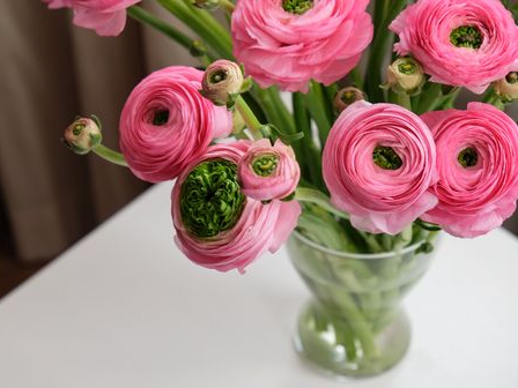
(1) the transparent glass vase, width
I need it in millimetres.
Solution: 106
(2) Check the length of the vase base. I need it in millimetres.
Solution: 103
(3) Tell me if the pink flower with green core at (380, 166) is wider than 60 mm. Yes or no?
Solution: Yes
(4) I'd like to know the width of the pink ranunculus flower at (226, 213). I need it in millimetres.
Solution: 82
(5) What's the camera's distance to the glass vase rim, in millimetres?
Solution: 903
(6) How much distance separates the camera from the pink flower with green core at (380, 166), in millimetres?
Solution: 732
